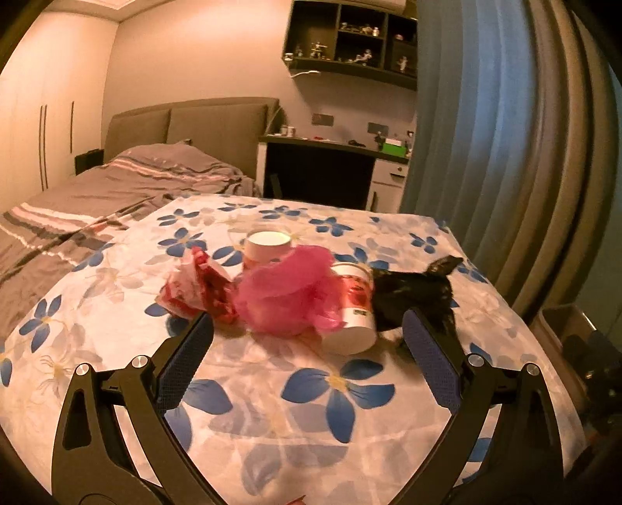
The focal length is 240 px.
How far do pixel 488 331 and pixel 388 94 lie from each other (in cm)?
194.4

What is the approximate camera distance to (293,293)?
20.7cm

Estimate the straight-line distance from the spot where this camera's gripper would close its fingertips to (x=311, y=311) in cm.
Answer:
8.1

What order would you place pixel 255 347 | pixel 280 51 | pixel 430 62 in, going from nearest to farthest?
pixel 255 347 → pixel 430 62 → pixel 280 51

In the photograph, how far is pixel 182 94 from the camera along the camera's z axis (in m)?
1.584

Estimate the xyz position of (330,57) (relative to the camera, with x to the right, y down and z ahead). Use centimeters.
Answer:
(16.1, -135.8, 128.6)

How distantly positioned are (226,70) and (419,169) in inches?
67.94

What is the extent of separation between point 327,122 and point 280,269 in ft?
6.100

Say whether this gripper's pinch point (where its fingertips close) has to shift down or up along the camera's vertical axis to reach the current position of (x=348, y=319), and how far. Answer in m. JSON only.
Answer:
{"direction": "down", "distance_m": 0.030}

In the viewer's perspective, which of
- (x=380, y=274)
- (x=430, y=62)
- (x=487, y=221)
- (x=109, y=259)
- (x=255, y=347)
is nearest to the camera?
(x=380, y=274)

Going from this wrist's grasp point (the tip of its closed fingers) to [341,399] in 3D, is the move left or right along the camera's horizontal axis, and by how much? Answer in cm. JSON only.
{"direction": "right", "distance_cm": 3.0}

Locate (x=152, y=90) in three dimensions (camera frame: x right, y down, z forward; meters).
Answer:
(-1.505, -1.523, 1.534)

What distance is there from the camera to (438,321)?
208mm

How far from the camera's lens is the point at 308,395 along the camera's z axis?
17.9 cm

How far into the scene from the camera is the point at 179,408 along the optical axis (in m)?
0.142

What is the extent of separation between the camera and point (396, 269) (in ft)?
1.311

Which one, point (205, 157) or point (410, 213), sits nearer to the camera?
point (410, 213)

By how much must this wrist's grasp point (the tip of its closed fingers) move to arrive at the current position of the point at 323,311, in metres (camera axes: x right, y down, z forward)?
(0.013, 0.020, 0.066)

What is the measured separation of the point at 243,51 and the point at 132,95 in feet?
4.161

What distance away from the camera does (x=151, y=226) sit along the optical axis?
1.412 feet

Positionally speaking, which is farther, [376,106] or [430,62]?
[376,106]

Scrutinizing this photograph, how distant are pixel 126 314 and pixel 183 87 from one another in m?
2.216

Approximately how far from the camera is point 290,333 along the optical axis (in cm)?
23.4

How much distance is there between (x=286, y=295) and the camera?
0.206 metres

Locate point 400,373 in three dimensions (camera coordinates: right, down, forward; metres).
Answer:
(0.095, 0.130, 0.206)

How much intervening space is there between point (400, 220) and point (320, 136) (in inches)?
56.37

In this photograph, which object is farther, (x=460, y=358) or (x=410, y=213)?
(x=410, y=213)
